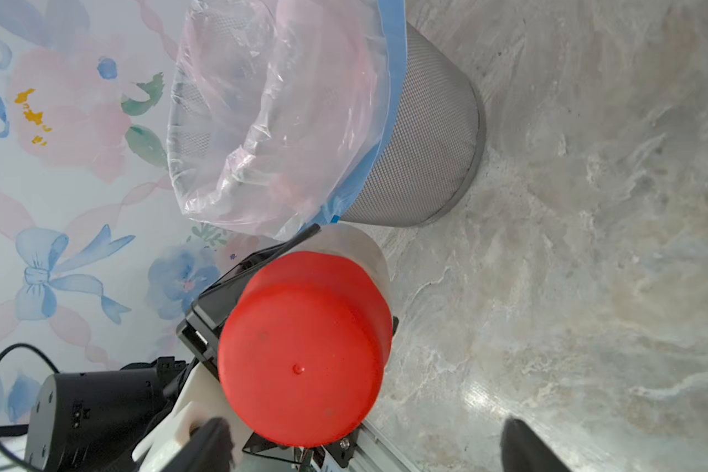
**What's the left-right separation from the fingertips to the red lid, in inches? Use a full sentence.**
The side-to-side move that centers the gripper on the red lid is 0.9 inches to the left.

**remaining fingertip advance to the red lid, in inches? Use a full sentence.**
The forward distance from the fingertips along the approach axis to the red lid is 1.5 inches.

